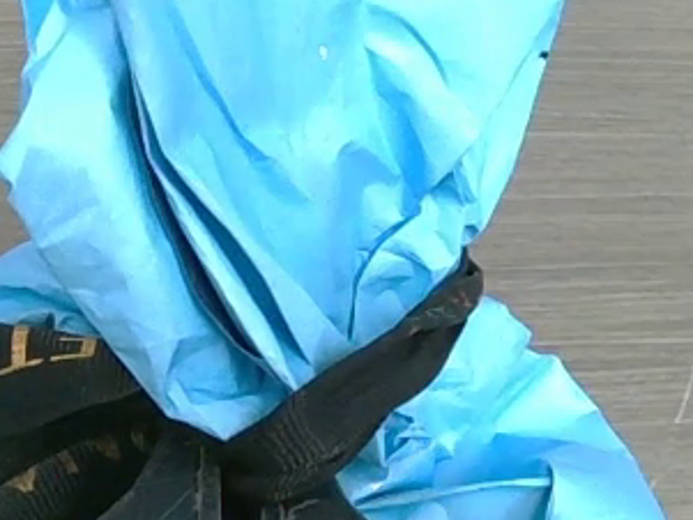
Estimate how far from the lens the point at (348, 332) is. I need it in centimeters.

approximately 11.6 centimeters

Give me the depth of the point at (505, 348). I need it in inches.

approximately 6.0 inches

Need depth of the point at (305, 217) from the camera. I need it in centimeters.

approximately 11.1 centimeters

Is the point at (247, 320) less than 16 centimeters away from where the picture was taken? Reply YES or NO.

YES

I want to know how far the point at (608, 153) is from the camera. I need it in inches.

approximately 17.0 inches

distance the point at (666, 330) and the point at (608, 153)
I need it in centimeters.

approximately 8.2 centimeters

